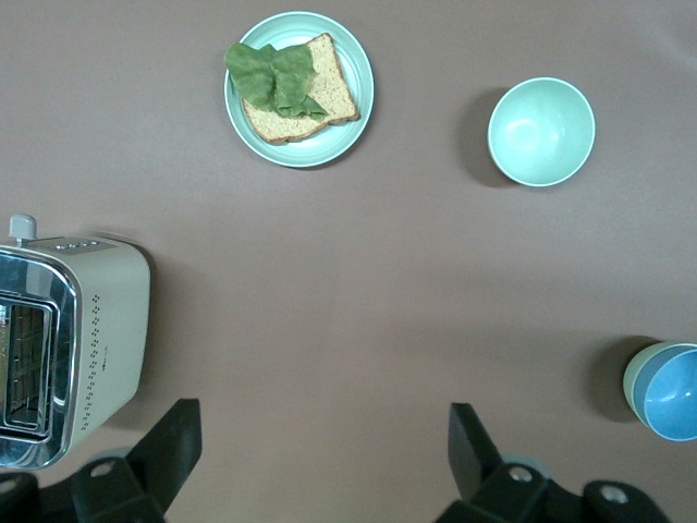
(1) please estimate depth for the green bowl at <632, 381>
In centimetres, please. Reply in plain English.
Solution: Roughly 58.7cm from the viewpoint.
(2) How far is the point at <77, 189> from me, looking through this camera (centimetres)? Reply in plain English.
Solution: It's roughly 60.7cm from the lens.
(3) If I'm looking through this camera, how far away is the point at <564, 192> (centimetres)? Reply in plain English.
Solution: 59.7cm, roughly.
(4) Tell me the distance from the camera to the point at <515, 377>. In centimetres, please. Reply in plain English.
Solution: I'd say 63.3cm.
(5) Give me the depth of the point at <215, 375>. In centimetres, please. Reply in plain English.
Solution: About 64.2cm from the camera.
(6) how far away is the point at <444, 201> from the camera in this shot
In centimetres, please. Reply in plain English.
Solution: Around 60.2cm.
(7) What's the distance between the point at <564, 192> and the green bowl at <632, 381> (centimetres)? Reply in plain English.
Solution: Approximately 28.2cm.
